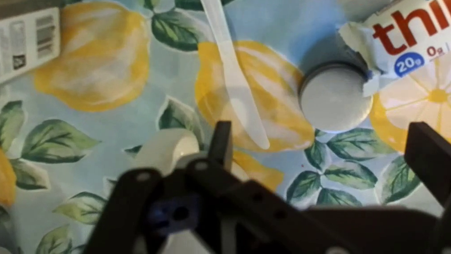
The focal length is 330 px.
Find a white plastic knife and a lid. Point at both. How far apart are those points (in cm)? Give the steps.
White plastic knife: at (222, 35), depth ≈ 19.2 cm
Lid: at (336, 97), depth ≈ 19.5 cm
Gap across the image ≈ 7.7 cm
Depth gap = 19.5 - 19.2 = 0.3 cm
Total distance = √(gap across the image² + depth gap²) = √(7.7² + 0.3²) = 7.7 cm
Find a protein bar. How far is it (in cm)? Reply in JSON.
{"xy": [449, 8], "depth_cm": 15.8}
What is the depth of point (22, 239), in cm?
26.3
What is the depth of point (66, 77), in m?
0.21
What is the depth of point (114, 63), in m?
0.20
